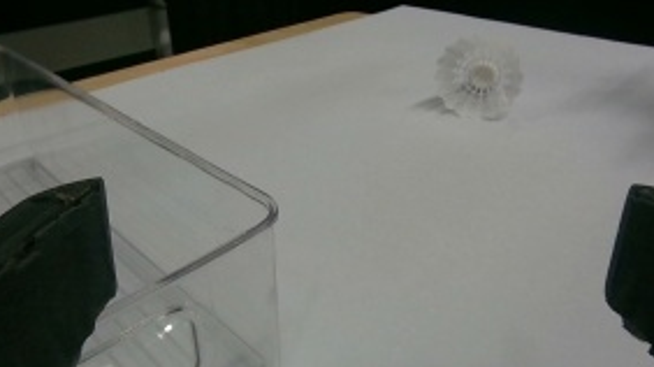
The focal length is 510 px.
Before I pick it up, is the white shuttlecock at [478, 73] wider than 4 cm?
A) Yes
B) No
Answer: A
